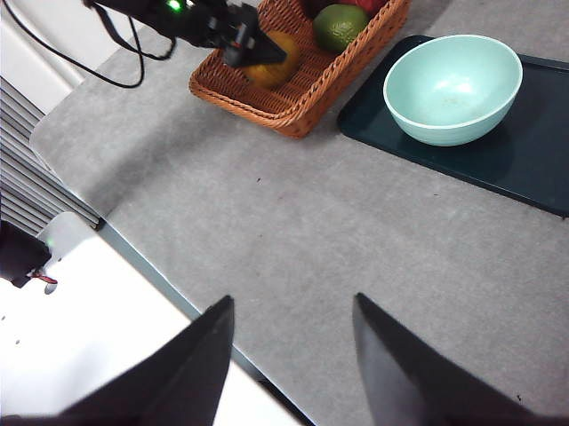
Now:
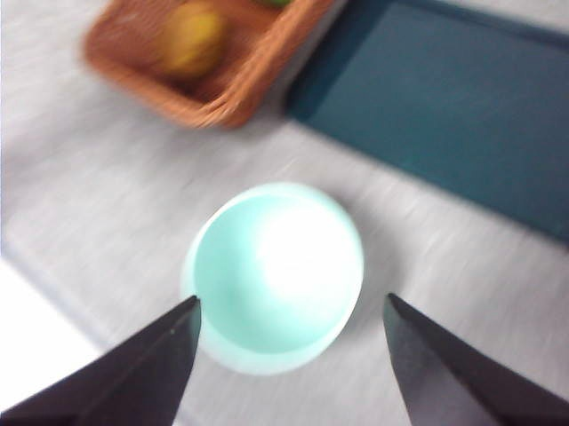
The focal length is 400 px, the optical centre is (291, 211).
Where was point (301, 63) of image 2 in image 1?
[352, 94]
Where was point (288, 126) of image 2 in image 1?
[339, 138]
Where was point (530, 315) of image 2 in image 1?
[532, 265]
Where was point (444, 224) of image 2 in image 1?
[463, 202]
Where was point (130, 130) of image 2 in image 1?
[217, 143]
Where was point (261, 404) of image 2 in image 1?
[310, 335]
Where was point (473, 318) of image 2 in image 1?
[485, 268]
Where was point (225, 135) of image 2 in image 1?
[290, 144]
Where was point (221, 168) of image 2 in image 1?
[286, 167]
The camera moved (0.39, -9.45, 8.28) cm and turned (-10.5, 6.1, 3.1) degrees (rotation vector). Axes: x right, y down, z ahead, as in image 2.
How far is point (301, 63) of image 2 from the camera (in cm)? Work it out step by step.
In image 1: (352, 94)
Lens distortion: small
Without the rotation = (352, 94) rotated by (10.5, -6.1, -3.1) degrees = (303, 8)
Disparity in y = 8 − 63 = -55 px
Pixels from centre = 8 − 211 = -203 px
Depth = (focal length × move down − pixels from centre × move ahead) / disparity = (400 × (-9.45) − (-203) × 8.28) / (-55) = (-3780 − (-1680.84)) / (-55) = -2099.16 / (-55) = 38.2 cm
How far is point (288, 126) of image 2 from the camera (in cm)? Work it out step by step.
In image 1: (339, 138)
Lens distortion: small
Without the rotation = (339, 138) rotated by (10.5, -6.1, -3.1) degrees = (291, 58)
Disparity in y = 58 − 126 = -68 px
Pixels from centre = 58 − 211 = -153 px
Depth = (focal length × move down − pixels from centre × move ahead) / disparity = (400 × (-9.45) − (-153) × 8.28) / (-68) = (-3780 − (-1266.84)) / (-68) = -2513.16 / (-68) = 37.0 cm
